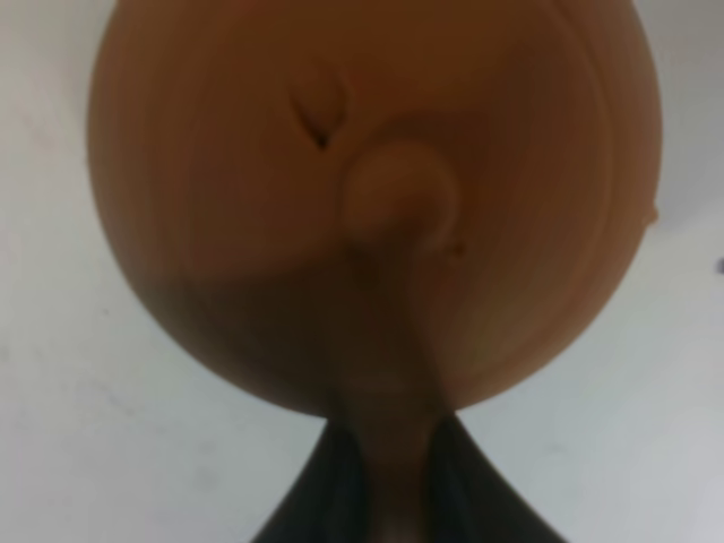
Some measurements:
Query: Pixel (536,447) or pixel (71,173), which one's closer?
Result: Pixel (71,173)
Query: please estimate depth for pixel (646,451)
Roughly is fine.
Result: Approximately 21cm
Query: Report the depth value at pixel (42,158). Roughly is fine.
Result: Approximately 16cm
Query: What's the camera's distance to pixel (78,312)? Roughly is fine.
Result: Approximately 18cm
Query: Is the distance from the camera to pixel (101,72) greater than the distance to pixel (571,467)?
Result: No
